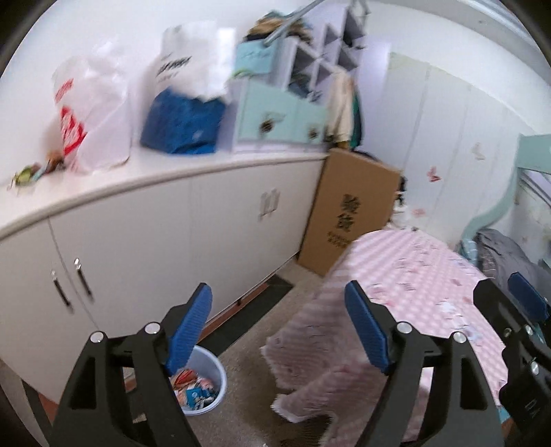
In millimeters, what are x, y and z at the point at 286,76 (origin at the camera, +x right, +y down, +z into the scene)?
(43, -687, 764)

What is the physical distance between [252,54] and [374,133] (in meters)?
1.212

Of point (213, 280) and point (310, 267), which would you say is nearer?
point (213, 280)

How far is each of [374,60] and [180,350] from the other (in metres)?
2.052

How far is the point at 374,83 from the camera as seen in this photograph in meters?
1.306

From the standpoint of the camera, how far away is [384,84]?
1276 mm

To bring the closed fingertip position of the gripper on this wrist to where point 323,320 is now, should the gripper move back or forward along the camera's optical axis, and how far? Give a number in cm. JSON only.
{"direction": "forward", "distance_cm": 25.4}

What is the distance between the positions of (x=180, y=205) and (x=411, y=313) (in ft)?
1.857

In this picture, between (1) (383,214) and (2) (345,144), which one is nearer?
(1) (383,214)

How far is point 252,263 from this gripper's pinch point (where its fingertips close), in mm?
894

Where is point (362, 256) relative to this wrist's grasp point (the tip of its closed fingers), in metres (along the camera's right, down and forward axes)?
(0.176, 0.019, 0.281)

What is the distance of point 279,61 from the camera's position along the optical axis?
2.359 ft

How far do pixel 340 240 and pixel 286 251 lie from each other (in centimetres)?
34.3

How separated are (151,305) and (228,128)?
67.0 cm

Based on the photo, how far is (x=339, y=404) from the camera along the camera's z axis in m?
0.291

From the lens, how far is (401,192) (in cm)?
144.4

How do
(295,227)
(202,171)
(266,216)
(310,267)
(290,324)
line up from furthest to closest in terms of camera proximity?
(310,267), (295,227), (266,216), (202,171), (290,324)

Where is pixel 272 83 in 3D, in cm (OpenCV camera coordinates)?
(-1.8, -64.9, 77.3)

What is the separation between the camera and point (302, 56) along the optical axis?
0.843 meters

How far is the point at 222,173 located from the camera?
23.57 inches

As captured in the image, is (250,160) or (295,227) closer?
(250,160)

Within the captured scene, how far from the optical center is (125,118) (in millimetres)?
387

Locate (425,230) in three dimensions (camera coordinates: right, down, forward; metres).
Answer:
(1.315, 0.002, 1.549)

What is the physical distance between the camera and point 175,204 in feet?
1.637

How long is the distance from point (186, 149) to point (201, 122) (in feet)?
0.336

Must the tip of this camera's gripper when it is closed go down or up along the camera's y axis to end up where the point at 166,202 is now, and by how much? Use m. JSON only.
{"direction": "up", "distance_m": 0.104}

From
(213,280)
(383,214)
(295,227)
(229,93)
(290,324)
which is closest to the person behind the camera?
(290,324)
